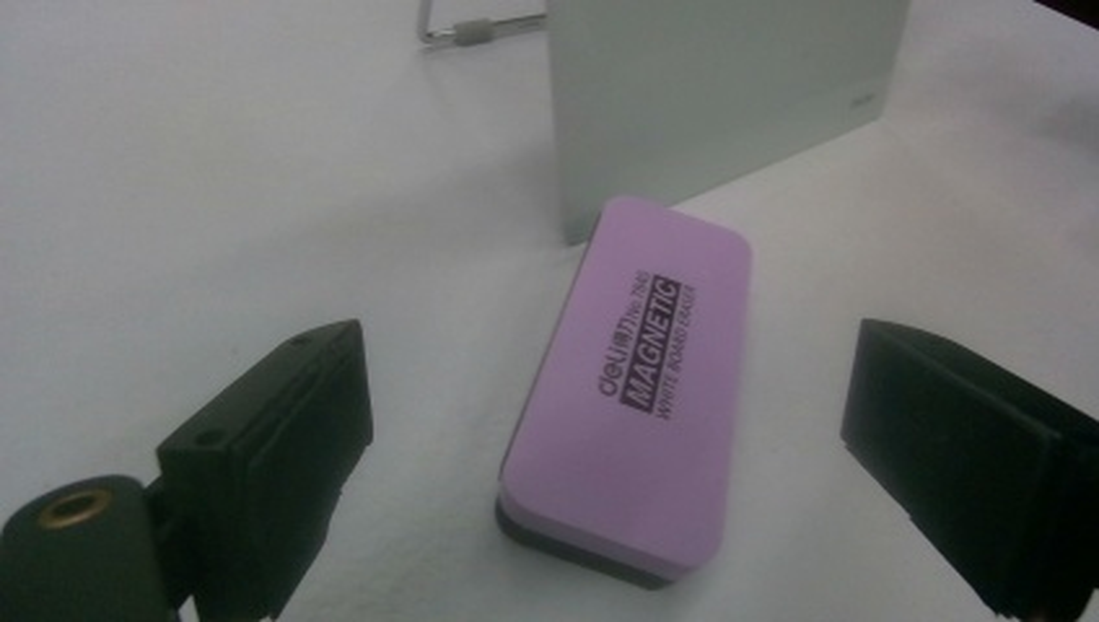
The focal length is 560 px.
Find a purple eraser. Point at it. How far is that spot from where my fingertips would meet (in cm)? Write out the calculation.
Where the fingertips would meet: pixel (597, 348), depth: about 11.4 cm
Purple eraser: pixel (615, 462), depth: about 13.2 cm
Forward = object depth - fingertip depth = 13.2 - 11.4 = 1.8 cm
Right of the fingertips: about 0.6 cm
Down from the fingertips: about 2.8 cm
Total distance = sqrt(forward^2 + right^2 + down^2) = sqrt(1.8^2 + 0.6^2 + 2.8^2) = 3.4 cm
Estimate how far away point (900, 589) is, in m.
0.151
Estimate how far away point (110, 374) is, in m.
0.152
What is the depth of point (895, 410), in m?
0.083
